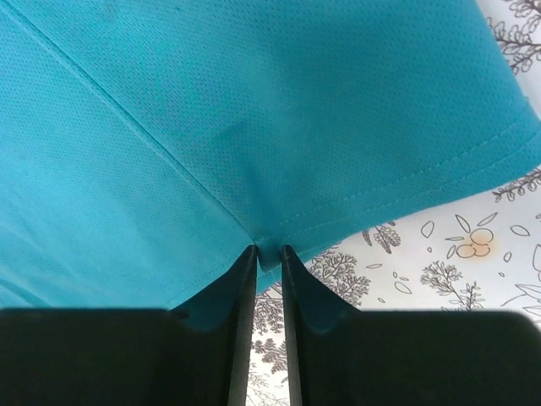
sideways alignment to the teal cloth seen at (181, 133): 0.03m to the left
depth at the teal cloth: 0.13m
